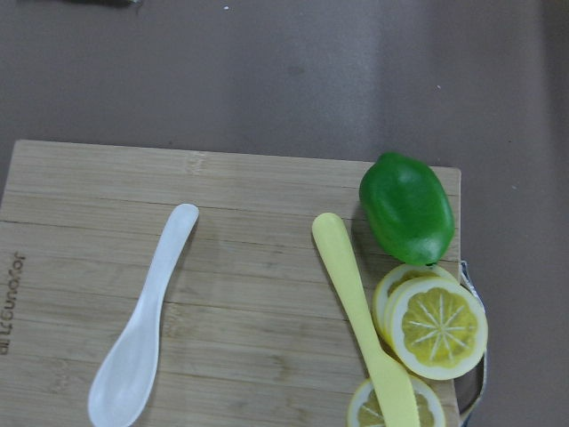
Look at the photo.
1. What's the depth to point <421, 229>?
roughly 24 centimetres
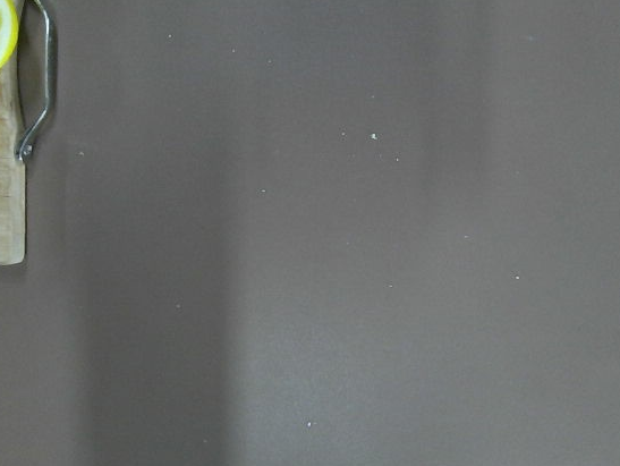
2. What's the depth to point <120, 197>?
roughly 32 centimetres
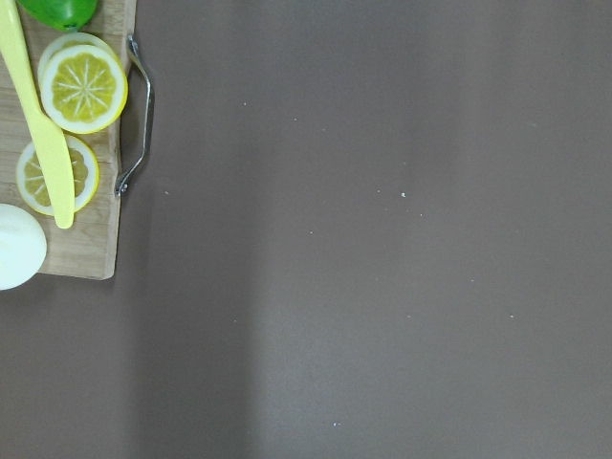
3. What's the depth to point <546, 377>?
roughly 33 centimetres
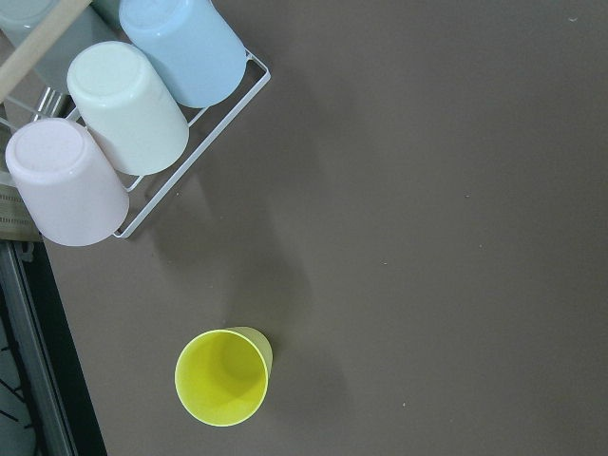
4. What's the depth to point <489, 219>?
roughly 42 centimetres
